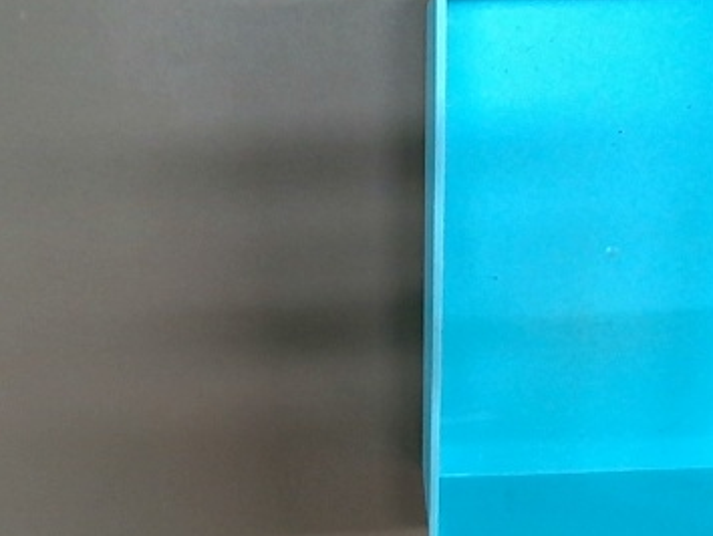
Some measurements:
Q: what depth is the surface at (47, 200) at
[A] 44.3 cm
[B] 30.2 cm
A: [A] 44.3 cm
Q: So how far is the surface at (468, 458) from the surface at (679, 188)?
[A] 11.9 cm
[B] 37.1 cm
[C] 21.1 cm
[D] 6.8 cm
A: [C] 21.1 cm
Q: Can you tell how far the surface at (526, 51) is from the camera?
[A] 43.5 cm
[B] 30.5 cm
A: [A] 43.5 cm
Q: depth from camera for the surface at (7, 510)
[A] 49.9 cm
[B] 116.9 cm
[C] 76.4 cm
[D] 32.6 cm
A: [A] 49.9 cm
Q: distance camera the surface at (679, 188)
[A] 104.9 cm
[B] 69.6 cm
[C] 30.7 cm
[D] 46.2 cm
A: [D] 46.2 cm
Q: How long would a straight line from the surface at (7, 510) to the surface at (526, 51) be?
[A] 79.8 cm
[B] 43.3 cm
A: [B] 43.3 cm
